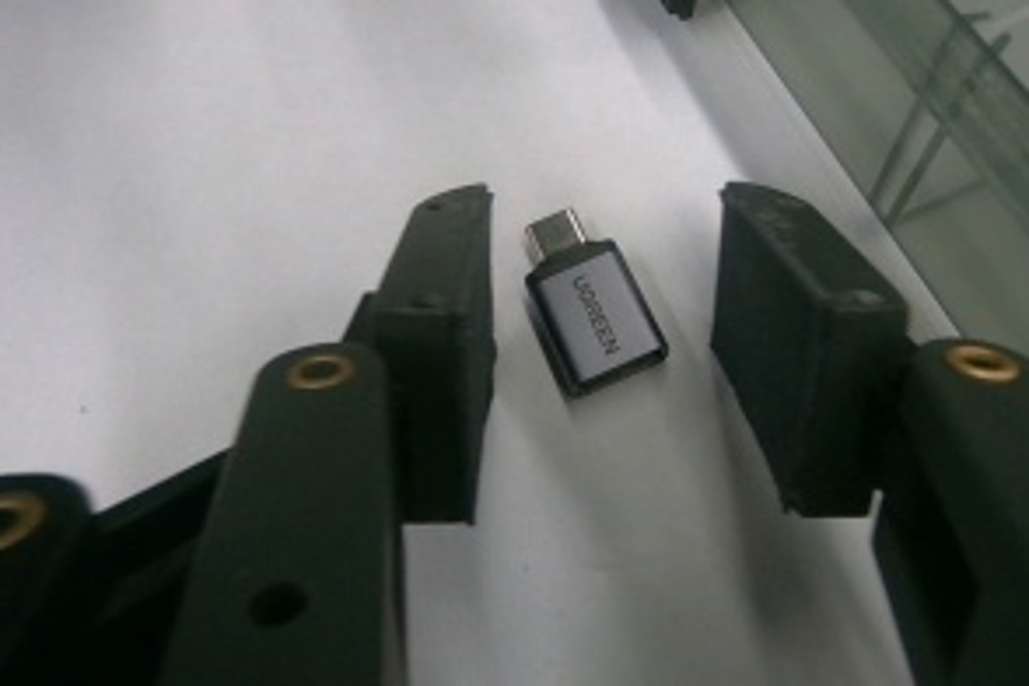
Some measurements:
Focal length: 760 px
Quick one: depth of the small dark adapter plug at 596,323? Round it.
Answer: 10 centimetres.
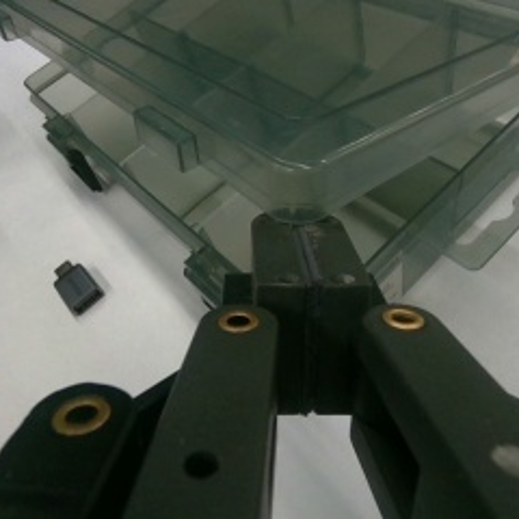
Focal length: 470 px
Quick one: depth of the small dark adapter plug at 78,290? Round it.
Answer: 19 centimetres.
